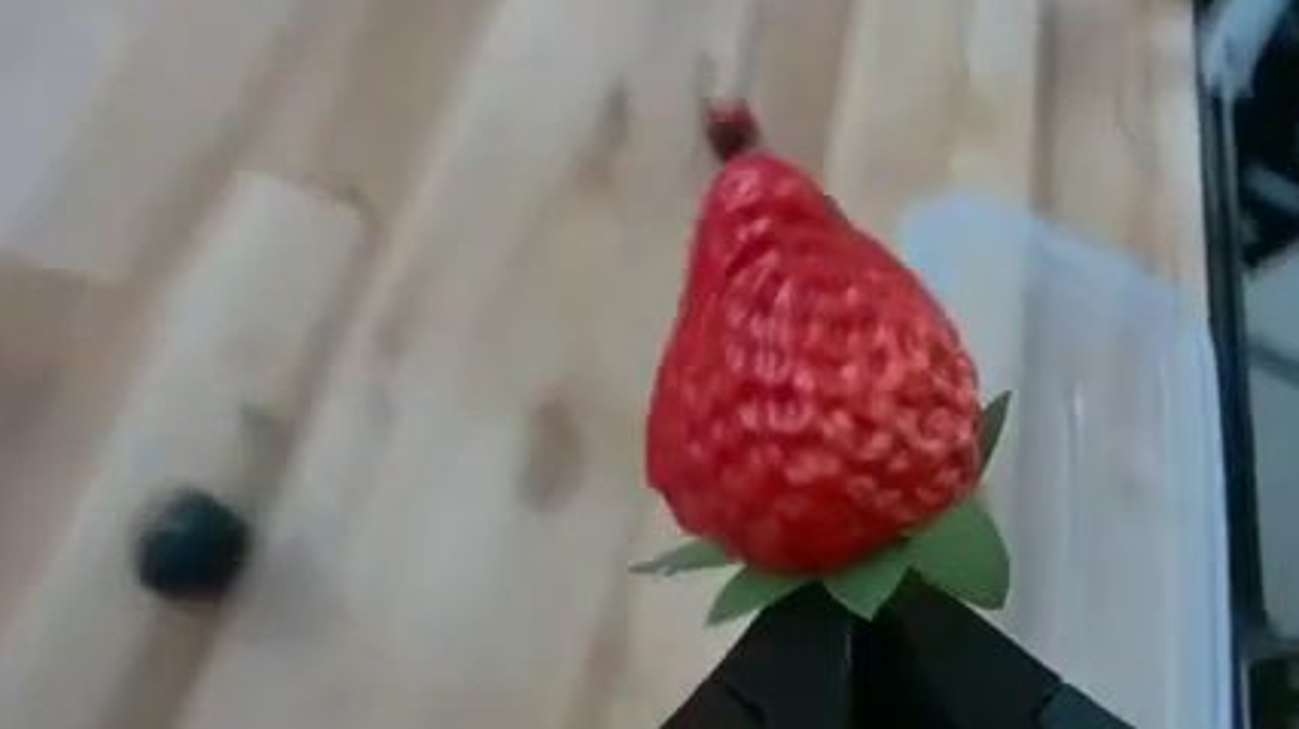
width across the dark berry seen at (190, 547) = 2.3 centimeters
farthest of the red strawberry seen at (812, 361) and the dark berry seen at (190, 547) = the dark berry
